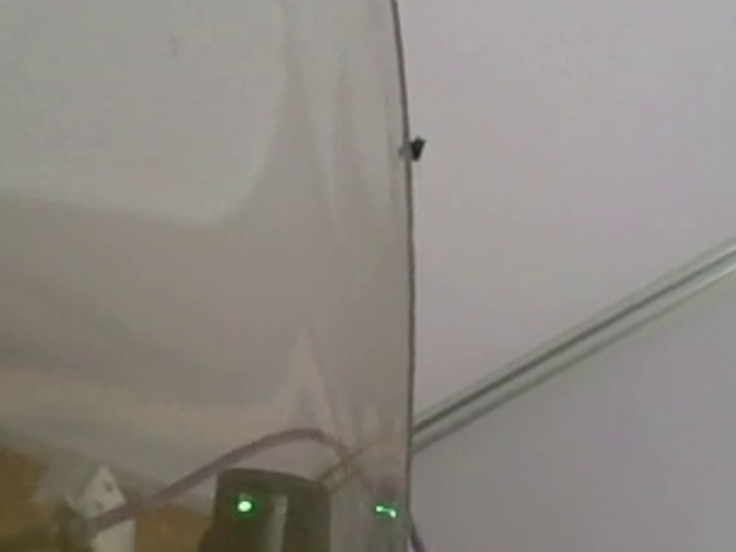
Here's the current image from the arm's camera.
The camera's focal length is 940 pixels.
Input: Find the difference in distance from the camera, pixel [466, 109] versus pixel [118, 279].
Output: My estimate is 32.6 cm.
Input: pixel [598, 250] or pixel [566, 178] nearer to camera
Output: Going with pixel [566, 178].
Input: Need the closer of pixel [521, 147] and pixel [694, 476] to the camera.
Output: Pixel [521, 147], it seems.
Input: Give the 3D distance separating pixel [598, 250] and pixel [578, 200].
Output: roughly 10.5 cm
Input: Please report the distance between the lens and pixel [578, 200].
Output: Estimated at 80.1 cm.
Input: Find the distance between pixel [566, 178] and pixel [694, 476].
Output: 35.5 cm
